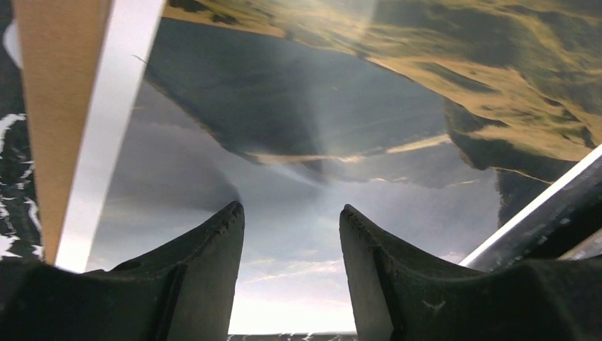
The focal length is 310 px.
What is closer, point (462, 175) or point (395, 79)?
point (395, 79)

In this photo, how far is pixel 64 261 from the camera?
14.6cm

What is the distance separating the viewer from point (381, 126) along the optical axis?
142 millimetres

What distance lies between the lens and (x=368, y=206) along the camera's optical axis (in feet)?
0.584

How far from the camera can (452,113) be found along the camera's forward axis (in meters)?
0.151

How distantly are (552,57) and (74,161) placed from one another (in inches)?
8.48

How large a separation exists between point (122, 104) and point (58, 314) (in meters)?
0.087

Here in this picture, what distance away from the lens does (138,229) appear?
14.3cm

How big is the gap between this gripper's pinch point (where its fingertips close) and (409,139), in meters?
0.069

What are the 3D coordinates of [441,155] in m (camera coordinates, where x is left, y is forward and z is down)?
(-0.081, 0.168, -0.010)

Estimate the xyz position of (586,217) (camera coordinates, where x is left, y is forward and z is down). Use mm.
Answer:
(-270, 281, 41)

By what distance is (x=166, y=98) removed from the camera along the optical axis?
109 mm

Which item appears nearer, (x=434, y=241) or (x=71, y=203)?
(x=71, y=203)

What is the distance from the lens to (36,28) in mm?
88

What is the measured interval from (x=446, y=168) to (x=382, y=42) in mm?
92

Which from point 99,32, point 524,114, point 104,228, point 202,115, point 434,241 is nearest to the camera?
point 99,32

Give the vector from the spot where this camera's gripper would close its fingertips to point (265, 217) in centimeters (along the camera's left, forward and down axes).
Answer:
(1.3, 0.9, 0.5)

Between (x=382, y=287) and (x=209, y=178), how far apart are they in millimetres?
87

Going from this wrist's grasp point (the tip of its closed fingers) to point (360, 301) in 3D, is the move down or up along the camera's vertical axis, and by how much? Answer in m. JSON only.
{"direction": "down", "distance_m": 0.025}

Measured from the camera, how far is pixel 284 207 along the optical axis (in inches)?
6.20

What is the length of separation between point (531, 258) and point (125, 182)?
36.6 centimetres

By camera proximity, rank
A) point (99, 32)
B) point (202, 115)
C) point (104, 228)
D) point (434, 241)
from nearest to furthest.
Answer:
point (99, 32), point (202, 115), point (104, 228), point (434, 241)

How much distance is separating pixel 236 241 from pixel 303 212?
0.046 metres

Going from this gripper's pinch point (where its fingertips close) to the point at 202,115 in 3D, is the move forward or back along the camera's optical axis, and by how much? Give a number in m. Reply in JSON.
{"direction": "back", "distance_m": 0.033}

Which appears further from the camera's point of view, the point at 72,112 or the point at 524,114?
the point at 524,114

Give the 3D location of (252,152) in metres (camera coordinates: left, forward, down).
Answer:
(0.019, 0.132, -0.009)

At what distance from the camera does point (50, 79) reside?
0.319 ft
